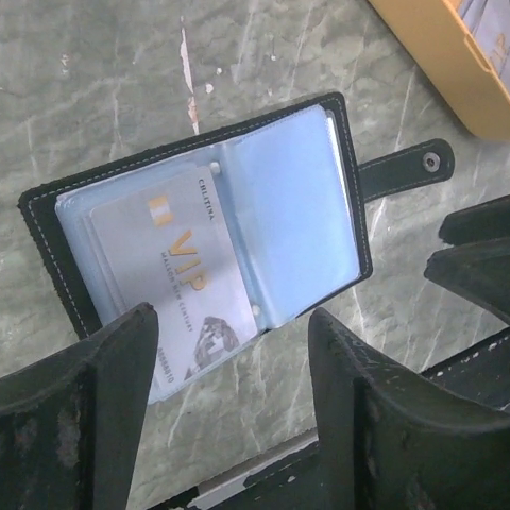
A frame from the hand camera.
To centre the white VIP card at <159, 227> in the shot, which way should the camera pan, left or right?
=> Left
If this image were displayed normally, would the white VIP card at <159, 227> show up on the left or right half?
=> Left
